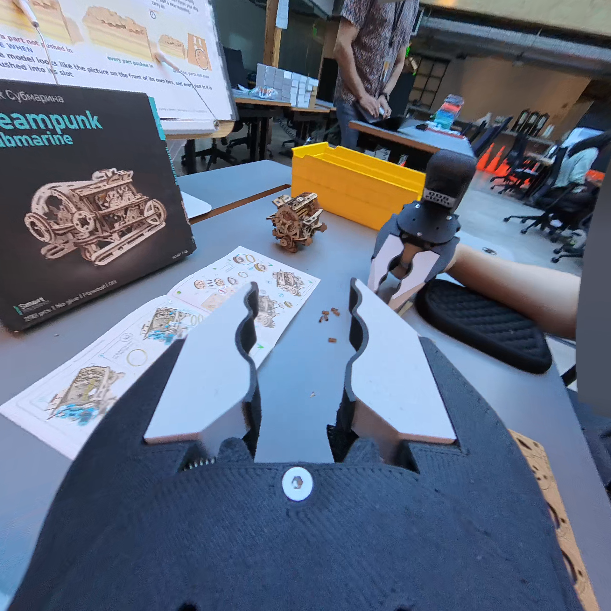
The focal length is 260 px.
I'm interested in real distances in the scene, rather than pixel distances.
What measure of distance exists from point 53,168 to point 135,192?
0.213ft

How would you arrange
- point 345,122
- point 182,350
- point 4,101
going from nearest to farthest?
point 182,350, point 4,101, point 345,122

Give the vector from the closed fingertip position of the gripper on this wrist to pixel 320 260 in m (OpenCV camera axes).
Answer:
(0.026, -0.062, 0.277)

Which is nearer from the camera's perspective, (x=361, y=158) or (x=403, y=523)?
(x=403, y=523)

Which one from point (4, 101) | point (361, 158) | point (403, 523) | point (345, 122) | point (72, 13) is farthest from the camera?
point (345, 122)

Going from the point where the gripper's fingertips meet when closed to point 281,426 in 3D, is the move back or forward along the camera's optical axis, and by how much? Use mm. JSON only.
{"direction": "forward", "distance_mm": 62}

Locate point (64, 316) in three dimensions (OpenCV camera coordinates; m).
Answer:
(-0.233, 0.011, 0.248)

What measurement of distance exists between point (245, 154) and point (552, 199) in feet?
13.113

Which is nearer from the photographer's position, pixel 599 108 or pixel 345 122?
pixel 345 122

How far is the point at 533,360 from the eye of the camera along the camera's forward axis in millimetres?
321

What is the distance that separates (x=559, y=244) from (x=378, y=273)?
4.590 m

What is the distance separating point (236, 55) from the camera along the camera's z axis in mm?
3111

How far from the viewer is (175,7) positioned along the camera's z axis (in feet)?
1.054

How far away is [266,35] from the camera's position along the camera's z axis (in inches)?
143.04

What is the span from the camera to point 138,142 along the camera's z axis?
0.261 metres

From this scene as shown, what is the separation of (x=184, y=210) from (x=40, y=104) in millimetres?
141

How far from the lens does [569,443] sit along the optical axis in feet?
0.860

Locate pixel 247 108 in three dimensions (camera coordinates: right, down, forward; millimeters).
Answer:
(-518, -1762, 2299)

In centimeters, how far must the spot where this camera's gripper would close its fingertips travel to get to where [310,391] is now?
13.3

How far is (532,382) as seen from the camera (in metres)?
0.317

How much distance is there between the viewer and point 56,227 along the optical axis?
0.221 m

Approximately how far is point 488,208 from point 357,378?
5298mm

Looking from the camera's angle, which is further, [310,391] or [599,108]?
[599,108]

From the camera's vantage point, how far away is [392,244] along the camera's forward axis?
0.328 metres

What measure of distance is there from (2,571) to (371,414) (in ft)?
0.698

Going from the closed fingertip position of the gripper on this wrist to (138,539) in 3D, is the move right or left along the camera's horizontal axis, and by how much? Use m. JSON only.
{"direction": "left", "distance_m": 0.028}

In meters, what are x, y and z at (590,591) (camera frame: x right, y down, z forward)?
(0.192, 0.193, 0.173)
